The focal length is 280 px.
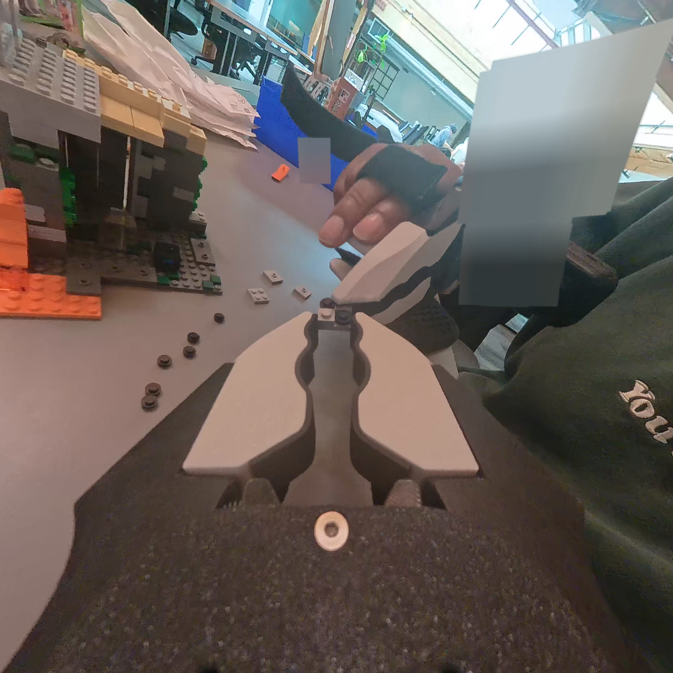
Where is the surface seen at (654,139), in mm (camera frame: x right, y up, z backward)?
(4781, 2960, -4239)

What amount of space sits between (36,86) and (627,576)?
0.372m

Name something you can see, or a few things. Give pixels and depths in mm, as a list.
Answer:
- table (73, 382): 147 mm
- small grey plate (327, 315): 132 mm
- blue bin (280, 120): 555 mm
- partly built dark model (120, 189): 222 mm

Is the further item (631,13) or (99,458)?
(631,13)

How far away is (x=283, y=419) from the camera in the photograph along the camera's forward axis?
74 millimetres

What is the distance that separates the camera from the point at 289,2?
4.689 metres

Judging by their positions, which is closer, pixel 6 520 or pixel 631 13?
pixel 6 520

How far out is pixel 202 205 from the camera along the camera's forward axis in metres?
0.317

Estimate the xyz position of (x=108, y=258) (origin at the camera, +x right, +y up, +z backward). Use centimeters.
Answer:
(-16.2, 5.5, -20.0)

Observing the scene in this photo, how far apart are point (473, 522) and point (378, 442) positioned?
0.078 ft

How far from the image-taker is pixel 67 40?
1.258ft

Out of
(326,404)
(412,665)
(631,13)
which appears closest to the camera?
(412,665)

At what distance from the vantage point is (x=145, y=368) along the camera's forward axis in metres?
0.171

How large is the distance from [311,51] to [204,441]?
22.243 ft

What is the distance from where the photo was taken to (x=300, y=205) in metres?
0.473

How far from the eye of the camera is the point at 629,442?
18.7 centimetres

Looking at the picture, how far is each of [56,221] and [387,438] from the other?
0.223m

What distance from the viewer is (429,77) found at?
15.989 feet
